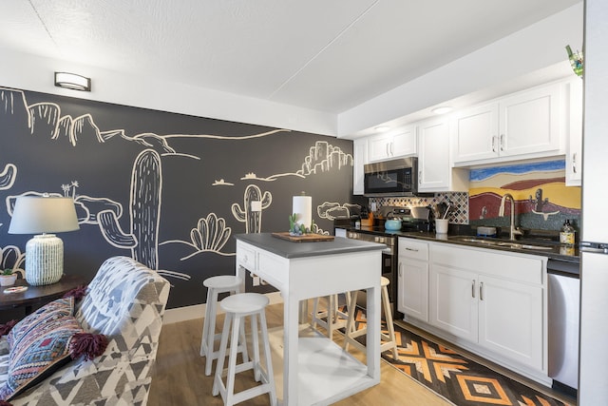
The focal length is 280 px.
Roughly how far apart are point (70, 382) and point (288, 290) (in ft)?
3.25

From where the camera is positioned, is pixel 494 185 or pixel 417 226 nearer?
pixel 494 185

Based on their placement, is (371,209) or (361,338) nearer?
(361,338)

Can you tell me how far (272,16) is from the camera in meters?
1.92

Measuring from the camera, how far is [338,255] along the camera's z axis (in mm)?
1777

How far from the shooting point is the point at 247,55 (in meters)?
2.44

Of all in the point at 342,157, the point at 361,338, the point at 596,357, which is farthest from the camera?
the point at 342,157

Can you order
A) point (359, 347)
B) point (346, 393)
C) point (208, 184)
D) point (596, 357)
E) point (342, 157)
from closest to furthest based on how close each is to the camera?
point (596, 357) < point (346, 393) < point (359, 347) < point (208, 184) < point (342, 157)

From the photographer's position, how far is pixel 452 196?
3104mm

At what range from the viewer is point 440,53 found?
7.73 feet

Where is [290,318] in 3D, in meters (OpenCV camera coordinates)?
(-0.08, 0.67, 1.61)

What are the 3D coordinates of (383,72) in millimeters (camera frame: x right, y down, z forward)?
(779, -1278, 2734)

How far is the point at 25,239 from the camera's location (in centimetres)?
246

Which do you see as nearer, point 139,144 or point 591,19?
point 591,19

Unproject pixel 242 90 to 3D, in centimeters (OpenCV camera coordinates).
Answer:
(-71, -129, 322)

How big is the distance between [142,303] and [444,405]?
6.08 feet

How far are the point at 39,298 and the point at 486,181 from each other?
12.4 ft

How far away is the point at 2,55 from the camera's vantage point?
2.36 meters

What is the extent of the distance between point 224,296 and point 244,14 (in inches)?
111

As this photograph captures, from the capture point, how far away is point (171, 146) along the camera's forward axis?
2994mm

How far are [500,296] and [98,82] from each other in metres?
3.95

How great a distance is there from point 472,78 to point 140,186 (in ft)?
10.6

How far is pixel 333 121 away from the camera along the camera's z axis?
4.02 m
